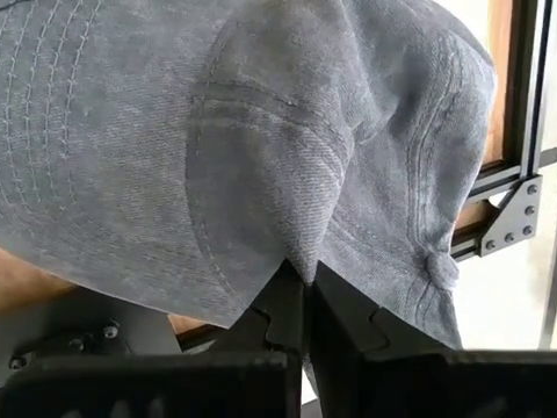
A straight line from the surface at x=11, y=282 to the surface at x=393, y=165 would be 24 centimetres long.
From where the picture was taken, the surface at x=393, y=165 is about 16 centimetres away.
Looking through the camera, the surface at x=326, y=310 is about 8 centimetres away.
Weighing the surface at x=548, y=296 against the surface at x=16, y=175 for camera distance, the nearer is the surface at x=16, y=175.
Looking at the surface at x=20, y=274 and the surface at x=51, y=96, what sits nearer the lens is the surface at x=51, y=96.
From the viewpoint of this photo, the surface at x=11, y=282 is 24 centimetres away.
